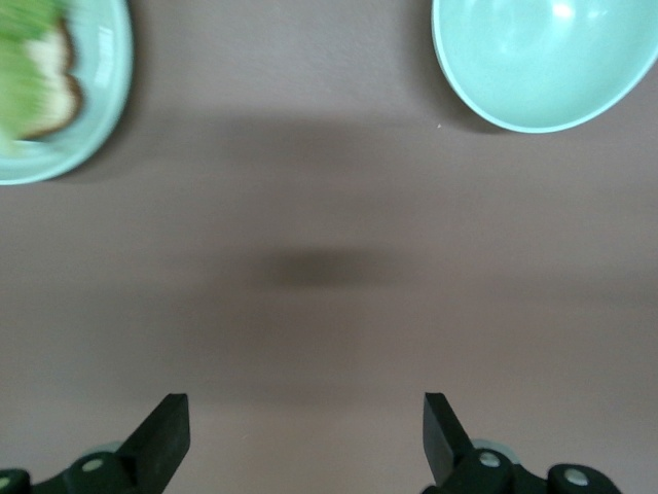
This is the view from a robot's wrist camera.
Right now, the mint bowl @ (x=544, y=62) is 252 millimetres from the gripper tips.
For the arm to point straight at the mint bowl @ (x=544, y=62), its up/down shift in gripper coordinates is 175 millimetres up.
